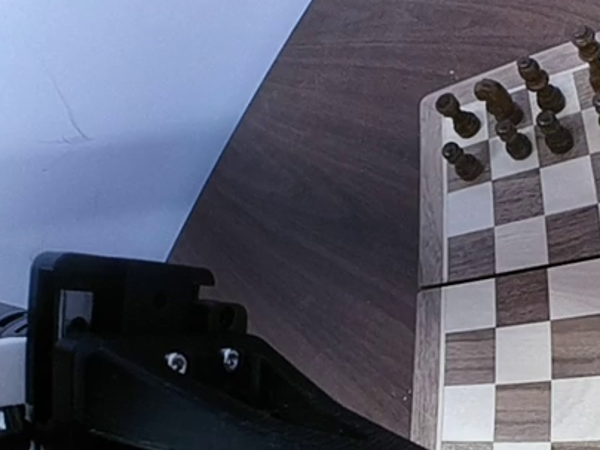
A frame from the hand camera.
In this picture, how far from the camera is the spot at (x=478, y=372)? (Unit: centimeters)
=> Maybe 24.2 cm.
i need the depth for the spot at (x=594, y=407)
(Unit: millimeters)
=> 191 mm or so.
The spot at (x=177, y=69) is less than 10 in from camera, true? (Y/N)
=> N
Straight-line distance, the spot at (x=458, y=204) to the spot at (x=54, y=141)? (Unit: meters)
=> Roughly 0.459 m.
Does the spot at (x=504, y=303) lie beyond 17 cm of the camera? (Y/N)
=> Y
